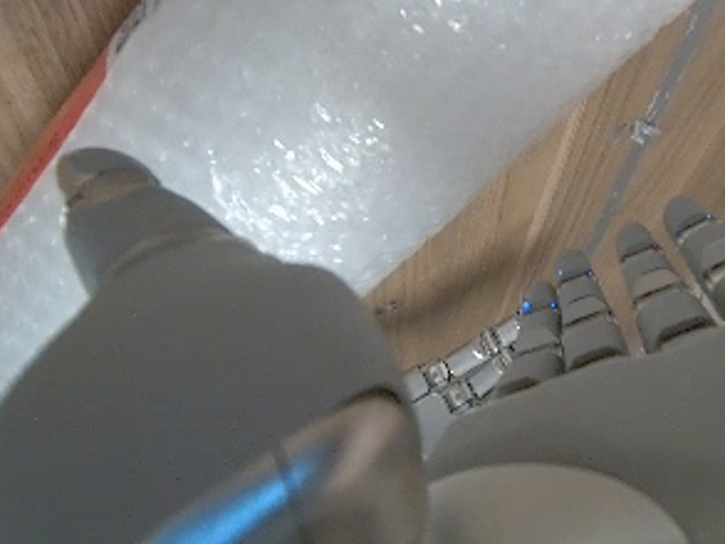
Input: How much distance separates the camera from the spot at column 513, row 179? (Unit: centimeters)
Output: about 39.3 cm
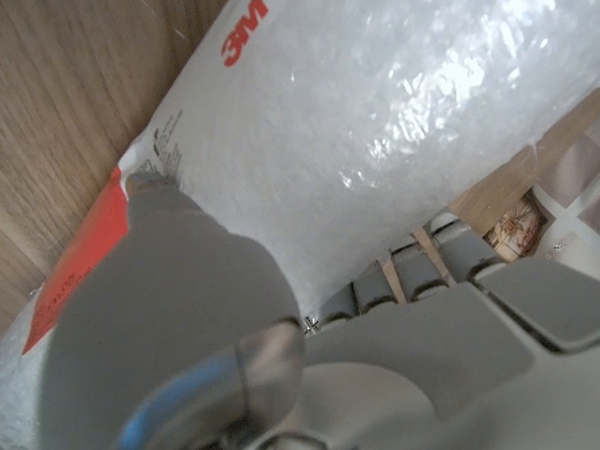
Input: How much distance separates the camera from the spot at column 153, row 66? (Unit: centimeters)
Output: about 16.7 cm
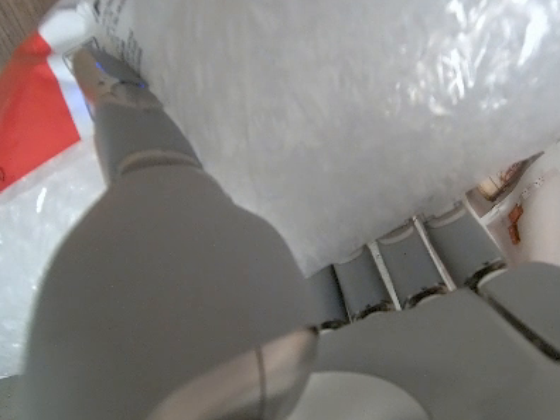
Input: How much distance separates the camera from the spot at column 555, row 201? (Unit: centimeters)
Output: about 43.1 cm
